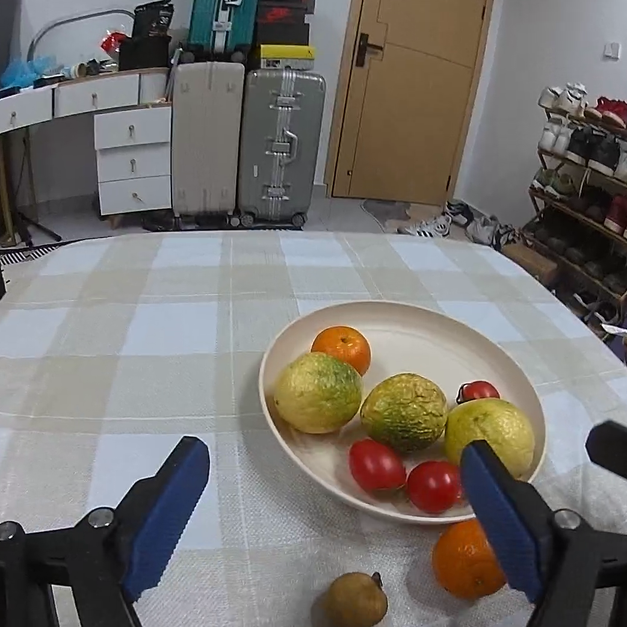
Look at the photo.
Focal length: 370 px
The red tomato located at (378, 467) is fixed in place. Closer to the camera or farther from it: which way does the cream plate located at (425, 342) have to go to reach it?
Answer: closer
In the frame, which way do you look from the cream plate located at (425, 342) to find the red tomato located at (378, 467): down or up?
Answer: down
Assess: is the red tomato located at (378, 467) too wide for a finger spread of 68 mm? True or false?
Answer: false
